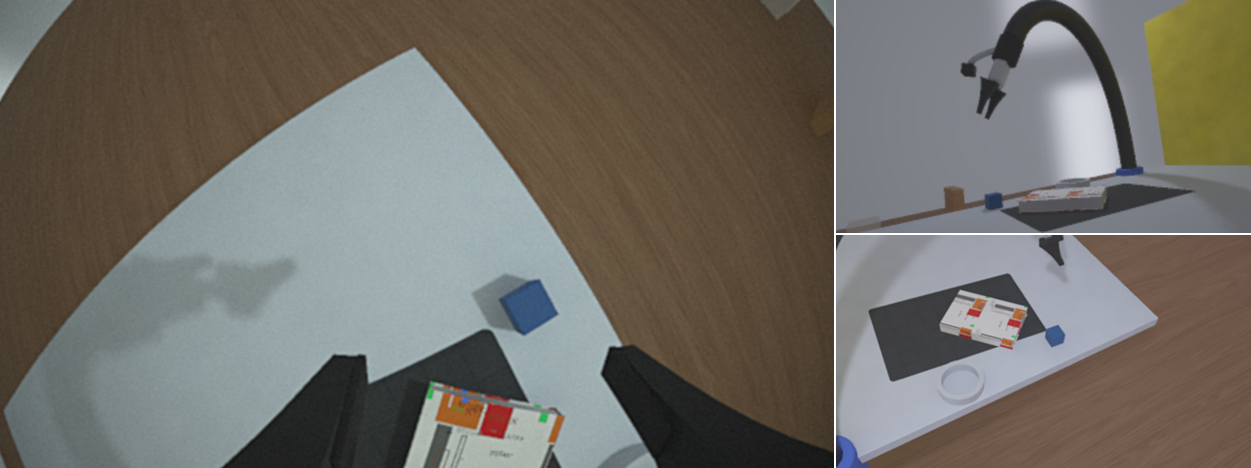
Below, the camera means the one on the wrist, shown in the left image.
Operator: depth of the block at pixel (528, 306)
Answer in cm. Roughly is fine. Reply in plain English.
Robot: Approximately 25 centimeters.
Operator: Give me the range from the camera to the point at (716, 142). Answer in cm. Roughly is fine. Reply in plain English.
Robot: The depth is 100 centimeters.
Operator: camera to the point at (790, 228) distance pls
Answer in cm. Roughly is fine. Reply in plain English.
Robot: 91 centimeters.
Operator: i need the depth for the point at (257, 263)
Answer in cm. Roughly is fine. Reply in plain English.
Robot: The point at (257, 263) sits about 31 centimeters away.
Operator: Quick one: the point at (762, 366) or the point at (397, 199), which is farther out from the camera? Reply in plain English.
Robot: It's the point at (762, 366).
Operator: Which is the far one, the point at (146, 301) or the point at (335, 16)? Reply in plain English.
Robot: Probably the point at (335, 16).
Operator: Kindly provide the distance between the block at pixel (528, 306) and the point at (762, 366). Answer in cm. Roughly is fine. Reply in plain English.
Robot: Roughly 153 centimeters.
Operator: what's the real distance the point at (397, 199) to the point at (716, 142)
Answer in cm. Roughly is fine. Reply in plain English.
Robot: They're about 144 centimeters apart.
